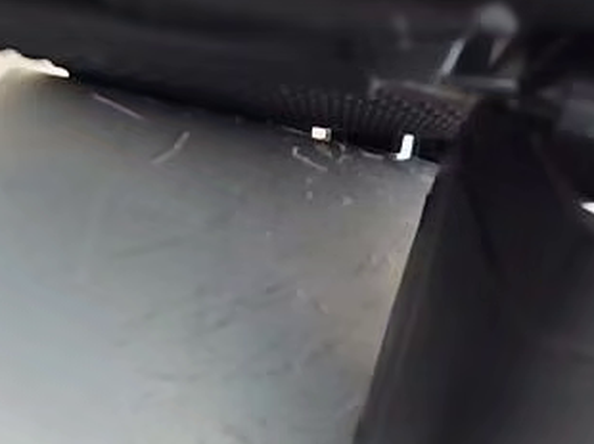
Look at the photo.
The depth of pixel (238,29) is 0.056 m.
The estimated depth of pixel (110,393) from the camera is 0.080 m.
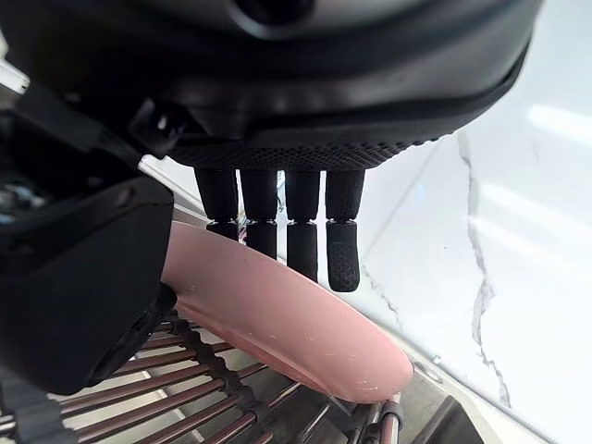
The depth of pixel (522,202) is 0.397 m.
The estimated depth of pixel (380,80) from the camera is 0.048 m.
